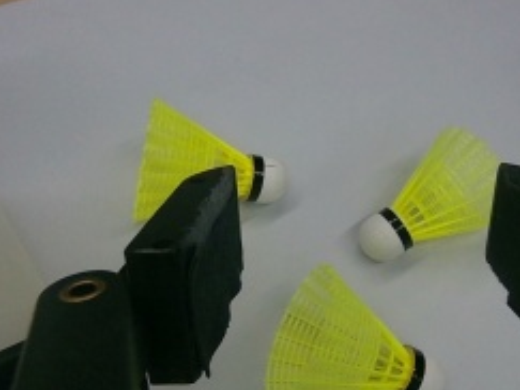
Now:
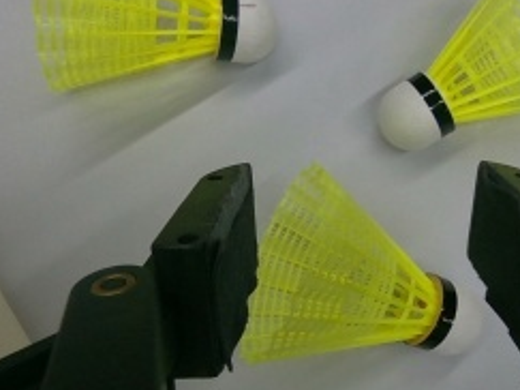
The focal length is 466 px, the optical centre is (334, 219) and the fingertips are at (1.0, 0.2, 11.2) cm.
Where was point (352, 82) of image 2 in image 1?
[338, 216]
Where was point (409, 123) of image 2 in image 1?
[382, 240]
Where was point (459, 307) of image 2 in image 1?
[426, 368]
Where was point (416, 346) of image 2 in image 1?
out of view
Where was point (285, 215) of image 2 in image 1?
[296, 307]
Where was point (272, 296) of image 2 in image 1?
[287, 369]
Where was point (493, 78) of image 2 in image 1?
[435, 209]
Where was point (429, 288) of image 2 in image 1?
[404, 351]
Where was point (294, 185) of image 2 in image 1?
[303, 283]
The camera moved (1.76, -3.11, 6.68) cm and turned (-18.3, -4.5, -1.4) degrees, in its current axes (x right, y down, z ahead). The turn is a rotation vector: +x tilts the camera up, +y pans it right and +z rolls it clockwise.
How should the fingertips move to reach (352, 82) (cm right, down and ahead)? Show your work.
In image 1: (338, 216)
Lens distortion: small
Corrected for the turn = (338, 216) rotated by (18.3, 4.5, 1.4) degrees = (378, 62)
Parallax in x = 378 - 352 = 26 px
Pixels from centre = 378 - 334 = 44 px
Depth = (focal length * move right - pixels from centre * move ahead) / parallax = (466 * 1.76 - 44 * 6.68) / 26 = (820.16 - 293.92) / 26 = 526.24 / 26 = 20.2 cm
Right of the camera = (x - centre x) * depth / focal length = (352 - 334) * 20.2 / 466 = 0.8 cm
Down from the camera = (y - centre y) * depth / focal length = (82 - 219) * 20.2 / 466 = -5.9 cm
From the fingertips = (right, down, depth) - fingertips = (0.8, -5.9, 20.2) - (1.0, 0.2, 11.2) = (-0.2, -6.1, 9.0) cm
Would closing now pinch that exact spot? no
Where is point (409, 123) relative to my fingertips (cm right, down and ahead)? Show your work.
In image 1: (382, 240)
Lens distortion: small
Corrected for the turn = (382, 240) rotated by (18.3, 4.5, 1.4) degrees = (424, 89)
Parallax in y = 89 - 123 = -34 px
Pixels from centre = 89 - 219 = -130 px
Depth = (focal length * move down - pixels from centre * move ahead) / parallax = (466 * (-3.11) - (-130) * 6.68) / (-34) = (-1449.26 - (-868.4)) / (-34) = -580.86 / (-34) = 17.1 cm
Right of the camera = (x - centre x) * depth / focal length = (409 - 334) * 17.1 / 466 = 2.8 cm
Down from the camera = (y - centre y) * depth / focal length = (123 - 219) * 17.1 / 466 = -3.5 cm
From the fingertips = (right, down, depth) - fingertips = (2.8, -3.5, 17.1) - (1.0, 0.2, 11.2) = (1.8, -3.7, 5.9) cm
Would closing now pinch that exact spot? no
